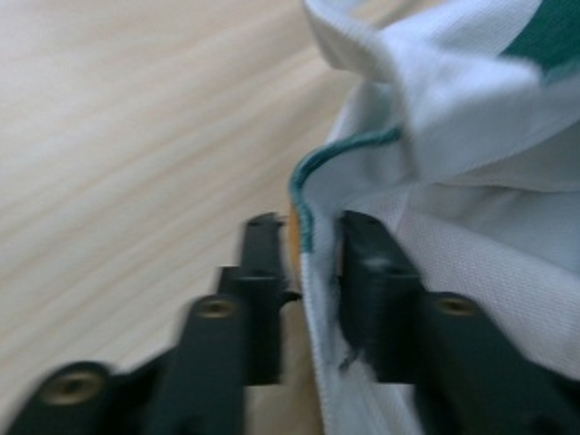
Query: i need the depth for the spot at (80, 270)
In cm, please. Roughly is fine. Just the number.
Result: 13
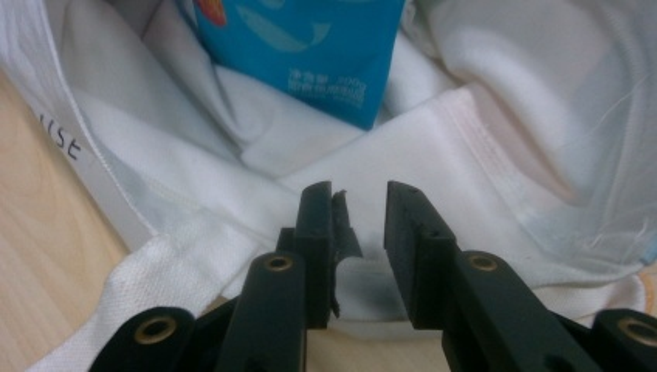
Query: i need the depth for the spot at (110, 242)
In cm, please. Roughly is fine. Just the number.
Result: 14
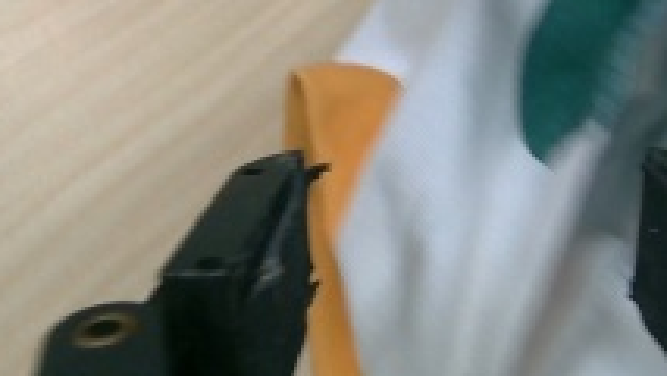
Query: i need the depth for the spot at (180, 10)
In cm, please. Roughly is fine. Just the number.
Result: 26
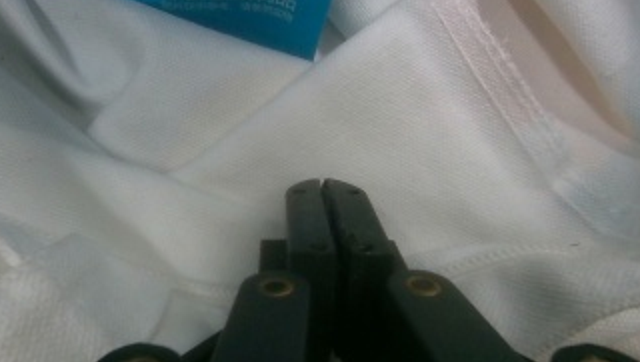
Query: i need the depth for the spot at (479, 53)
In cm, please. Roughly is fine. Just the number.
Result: 15
